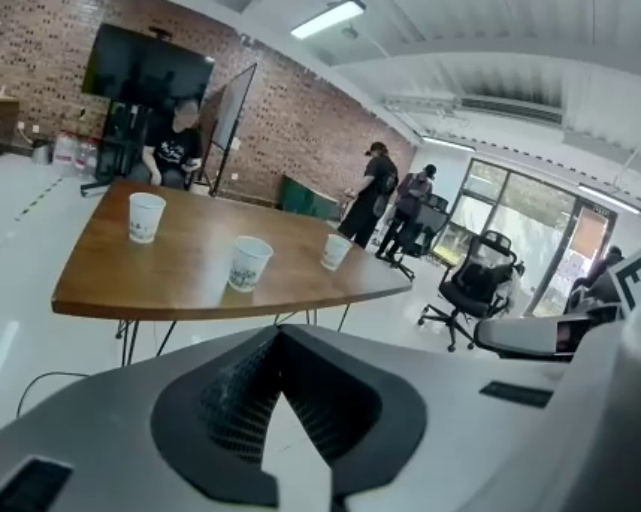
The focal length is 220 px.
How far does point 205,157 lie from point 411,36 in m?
3.226

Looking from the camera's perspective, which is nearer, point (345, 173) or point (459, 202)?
point (345, 173)

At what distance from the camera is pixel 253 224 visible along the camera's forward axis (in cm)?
75.4

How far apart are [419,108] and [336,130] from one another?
1659 millimetres

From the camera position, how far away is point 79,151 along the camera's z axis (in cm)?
148.8

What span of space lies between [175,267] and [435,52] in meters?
3.221

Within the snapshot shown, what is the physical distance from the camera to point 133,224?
1.187 ft

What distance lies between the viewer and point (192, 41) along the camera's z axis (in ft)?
5.805

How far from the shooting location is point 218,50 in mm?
2036

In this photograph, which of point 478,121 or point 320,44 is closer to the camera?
point 320,44

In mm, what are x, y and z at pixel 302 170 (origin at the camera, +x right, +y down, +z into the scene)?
(-303, -1543, 3908)

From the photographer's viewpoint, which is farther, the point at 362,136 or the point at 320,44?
the point at 362,136

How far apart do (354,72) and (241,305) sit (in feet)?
15.200

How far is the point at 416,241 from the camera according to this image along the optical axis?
3037 millimetres

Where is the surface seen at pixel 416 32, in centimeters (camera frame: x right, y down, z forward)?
(128.0, -253.5, 183.0)

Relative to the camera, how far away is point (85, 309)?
220mm

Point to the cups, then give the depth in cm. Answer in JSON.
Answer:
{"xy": [250, 264], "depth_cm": 40.5}

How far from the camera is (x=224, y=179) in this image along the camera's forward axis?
3117mm
